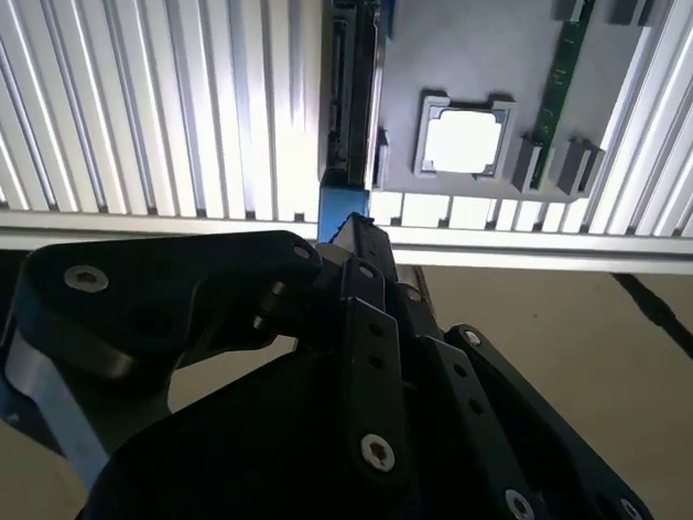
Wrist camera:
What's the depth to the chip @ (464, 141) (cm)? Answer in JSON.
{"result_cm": 30.7}
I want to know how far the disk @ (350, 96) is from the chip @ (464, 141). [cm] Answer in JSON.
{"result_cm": 16.8}
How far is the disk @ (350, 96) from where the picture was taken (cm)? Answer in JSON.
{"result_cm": 16.2}
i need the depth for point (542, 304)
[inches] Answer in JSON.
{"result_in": 54.3}
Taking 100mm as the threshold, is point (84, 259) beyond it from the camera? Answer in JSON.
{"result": false}
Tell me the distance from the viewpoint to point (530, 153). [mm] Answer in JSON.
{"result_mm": 307}
